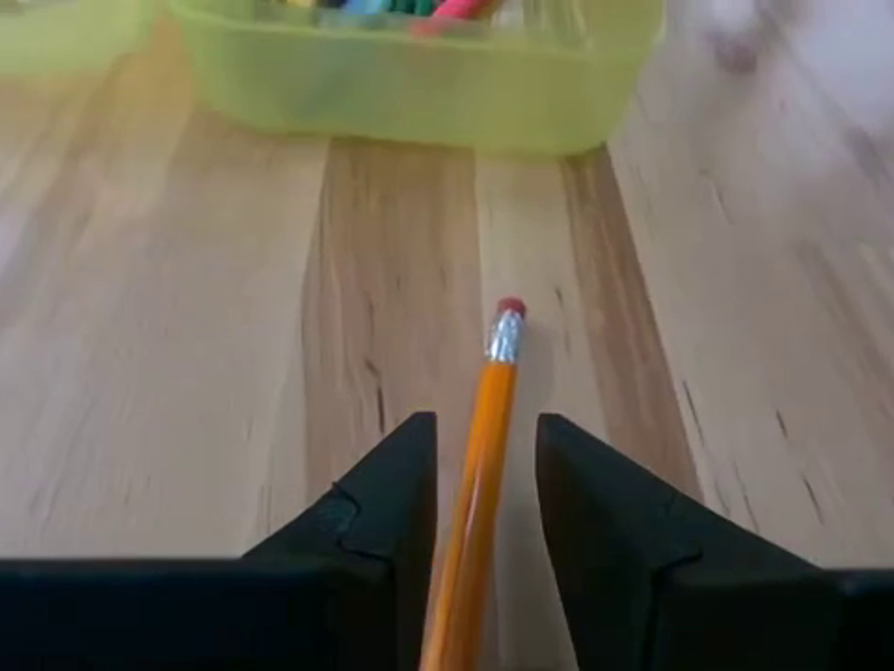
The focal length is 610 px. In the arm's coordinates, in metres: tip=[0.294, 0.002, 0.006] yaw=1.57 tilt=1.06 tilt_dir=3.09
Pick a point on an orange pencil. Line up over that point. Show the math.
Orange pencil: pixel (477, 438)
Going straight down, the gripper lands at: (488, 473)
Gap right in the picture ≈ -0.001 m
Gap up in the picture ≈ 0.007 m
Picture right, in the arm's axes = (cos(yaw), sin(yaw)) = (cos(1.57), sin(1.57)) = (0.001, 1.000)
Picture up, in the arm's axes = (-sin(yaw), cos(yaw)) = (-1.000, 0.001)
Move = gap right × picture right + gap up × picture up = -0.001 × (0.001, 1.000) + 0.007 × (-1.000, 0.001) = (-0.007, -0.001) m
Target = tip + move = (0.294, 0.002) + (-0.007, -0.001) = (0.287, 0.001) m
Length of the move = √((-0.007)² + (-0.001)²) = 0.007 m
Lined up already (within 0.02 m)? 0.007 < 0.02, so yes
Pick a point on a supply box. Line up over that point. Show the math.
Supply box: pixel (418, 84)
Going straight down, the gripper lands at: (488, 473)
Gap right in the picture ≈ -0.017 m
Gap up in the picture ≈ 0.104 m
Picture right, in the arm's axes = (cos(yaw), sin(yaw)) = (cos(1.57), sin(1.57)) = (0.001, 1.000)
Picture up, in the arm's axes = (-sin(yaw), cos(yaw)) = (-1.000, 0.001)
Move = gap right × picture right + gap up × picture up = -0.017 × (0.001, 1.000) + 0.104 × (-1.000, 0.001) = (-0.104, -0.017) m
Target = tip + move = (0.294, 0.002) + (-0.104, -0.017) = (0.190, -0.015) m
Length of the move = √((-0.104)² + (-0.017)²) = 0.105 m
Lined up already (within 0.02 m)? 0.105 ≥ 0.02, so no
